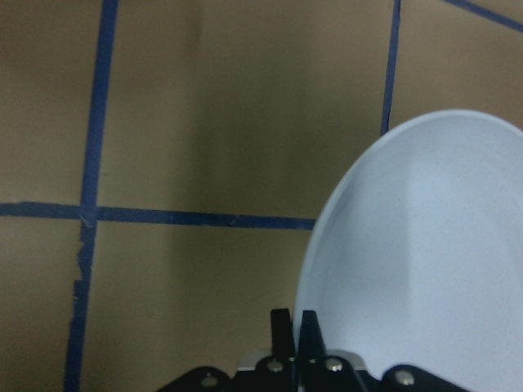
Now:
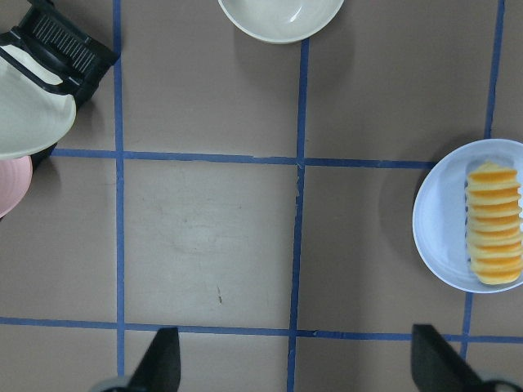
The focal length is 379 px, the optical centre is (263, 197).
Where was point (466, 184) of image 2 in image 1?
hidden
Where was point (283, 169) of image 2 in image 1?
[49, 226]
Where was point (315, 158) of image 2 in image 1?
[119, 208]
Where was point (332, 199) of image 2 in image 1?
[147, 283]
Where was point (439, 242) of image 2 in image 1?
hidden
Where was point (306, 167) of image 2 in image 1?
[100, 223]
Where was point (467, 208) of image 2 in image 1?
hidden
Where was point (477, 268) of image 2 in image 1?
hidden
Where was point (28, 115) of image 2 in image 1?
out of view
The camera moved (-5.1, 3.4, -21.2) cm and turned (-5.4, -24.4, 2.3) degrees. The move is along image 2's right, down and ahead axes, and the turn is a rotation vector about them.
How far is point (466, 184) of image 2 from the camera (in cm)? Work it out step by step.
Same point in image 1: hidden, so can't triangulate
Estimated depth ≈ 50.2 cm
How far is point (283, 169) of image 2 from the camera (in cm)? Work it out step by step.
Same point in image 1: (49, 226)
Lens distortion: small
Without the rotation = (49, 226) rotated by (5.4, 24.4, -2.3) degrees = (230, 193)
Disparity in x = 230 − 283 = -53 px
Pixels from centre = 230 − 263 = -33 px
Depth = (focal length × move right − pixels from centre × move ahead) ÷ disparity = (379 × (-5.1) − (-33) × (-21.2)) ÷ (-53) = (-1932.9 − 699.6) ÷ (-53) = -2632.5 ÷ (-53) = 49.7 cm
